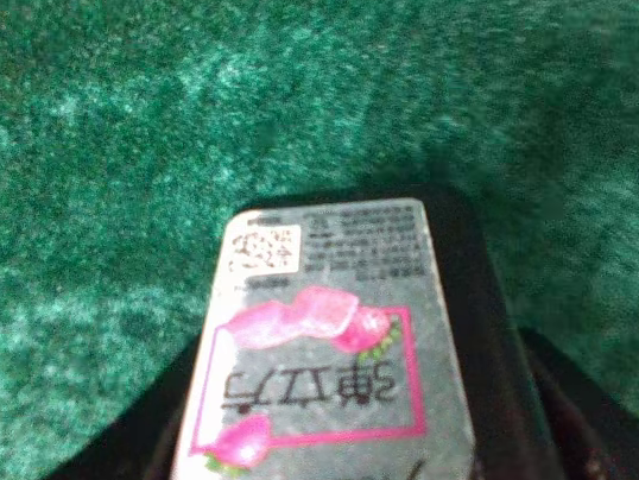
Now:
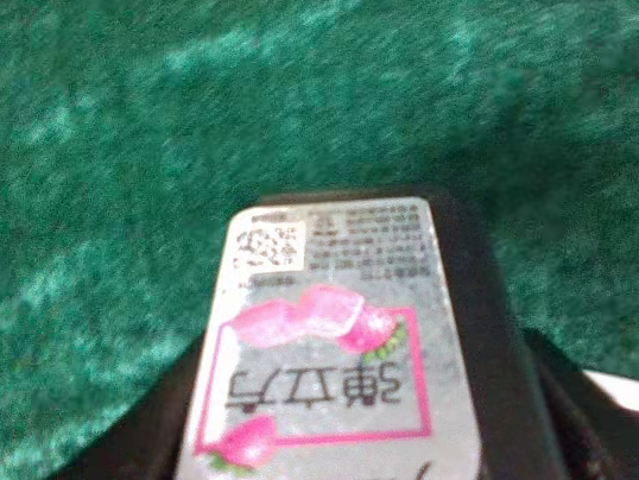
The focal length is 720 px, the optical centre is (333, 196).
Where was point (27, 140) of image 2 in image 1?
out of view
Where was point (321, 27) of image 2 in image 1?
out of view
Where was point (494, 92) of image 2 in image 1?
out of view
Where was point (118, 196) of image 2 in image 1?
out of view
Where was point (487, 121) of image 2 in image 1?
out of view
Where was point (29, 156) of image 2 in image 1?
out of view
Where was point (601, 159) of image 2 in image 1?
out of view
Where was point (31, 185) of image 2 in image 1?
out of view
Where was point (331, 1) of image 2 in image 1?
out of view
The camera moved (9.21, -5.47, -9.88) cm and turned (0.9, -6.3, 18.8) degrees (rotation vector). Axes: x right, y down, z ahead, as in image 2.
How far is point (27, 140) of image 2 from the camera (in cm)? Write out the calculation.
In image 1: out of view, so can't triangulate
Depth ≈ 26.0 cm
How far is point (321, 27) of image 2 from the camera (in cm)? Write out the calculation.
In image 1: out of view, so can't triangulate
Depth ≈ 25.6 cm
